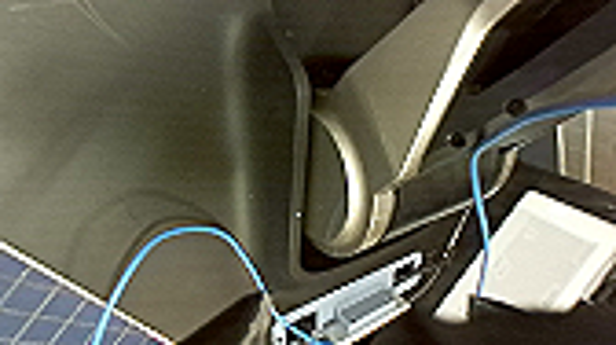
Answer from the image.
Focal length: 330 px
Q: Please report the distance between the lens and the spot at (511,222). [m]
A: Close to 0.87 meters.
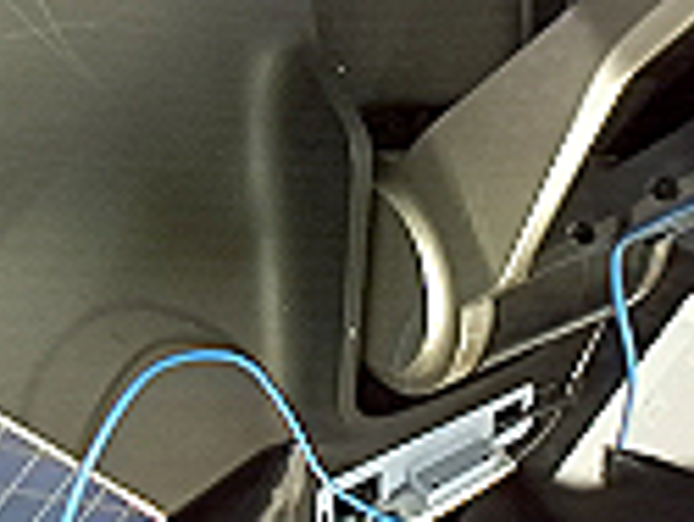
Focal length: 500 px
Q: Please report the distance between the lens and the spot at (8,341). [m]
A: Close to 0.21 meters.
